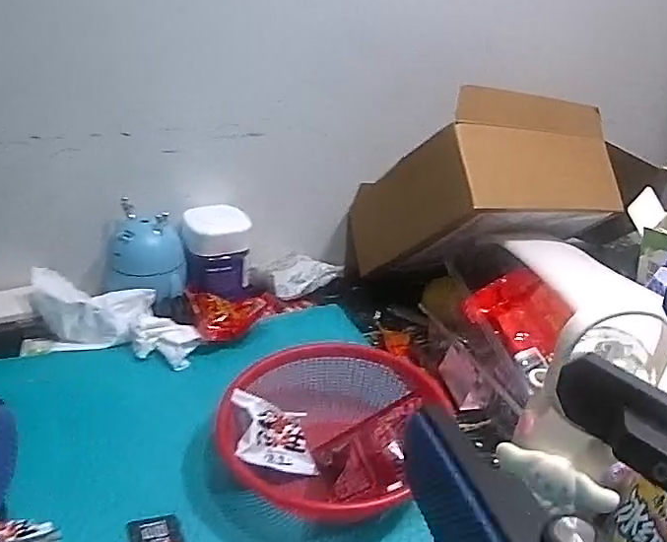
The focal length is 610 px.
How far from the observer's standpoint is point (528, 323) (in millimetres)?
560

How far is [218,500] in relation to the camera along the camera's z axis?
43.3cm

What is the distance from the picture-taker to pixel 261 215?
698 millimetres

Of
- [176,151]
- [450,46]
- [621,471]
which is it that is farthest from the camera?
[450,46]

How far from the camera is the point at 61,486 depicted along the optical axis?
0.41 m

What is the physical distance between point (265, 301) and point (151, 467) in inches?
8.29

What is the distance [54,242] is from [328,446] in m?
0.37

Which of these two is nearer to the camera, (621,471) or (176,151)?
(621,471)

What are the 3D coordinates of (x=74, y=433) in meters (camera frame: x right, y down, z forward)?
(-0.214, 0.140, 0.465)

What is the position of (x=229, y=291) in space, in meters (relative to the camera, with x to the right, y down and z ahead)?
(-0.112, 0.022, 0.644)

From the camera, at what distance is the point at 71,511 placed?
1.293 feet

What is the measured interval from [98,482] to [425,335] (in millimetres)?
386

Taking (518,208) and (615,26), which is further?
(615,26)

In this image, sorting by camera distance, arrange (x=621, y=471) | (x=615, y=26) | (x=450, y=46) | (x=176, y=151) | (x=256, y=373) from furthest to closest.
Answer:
(x=615, y=26)
(x=450, y=46)
(x=176, y=151)
(x=256, y=373)
(x=621, y=471)

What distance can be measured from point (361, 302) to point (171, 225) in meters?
0.24

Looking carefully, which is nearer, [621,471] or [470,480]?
[470,480]

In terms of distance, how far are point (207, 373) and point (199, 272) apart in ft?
0.40

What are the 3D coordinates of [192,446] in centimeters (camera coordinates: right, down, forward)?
(-11.2, 14.7, 47.7)

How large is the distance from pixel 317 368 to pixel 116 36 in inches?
14.58

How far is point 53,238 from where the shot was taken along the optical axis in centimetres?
60.1

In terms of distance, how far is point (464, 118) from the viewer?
556mm

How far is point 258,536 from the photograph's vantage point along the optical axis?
1.344 feet

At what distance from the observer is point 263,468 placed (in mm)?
434
